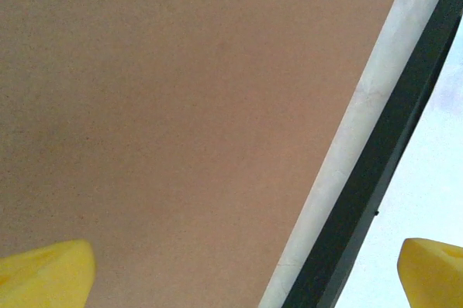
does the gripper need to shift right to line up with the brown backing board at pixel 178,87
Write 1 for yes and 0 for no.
0
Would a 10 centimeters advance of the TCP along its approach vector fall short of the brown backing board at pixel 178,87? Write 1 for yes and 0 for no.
0
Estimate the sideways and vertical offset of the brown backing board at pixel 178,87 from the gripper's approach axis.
left: 3.3 centimeters; up: 3.0 centimeters
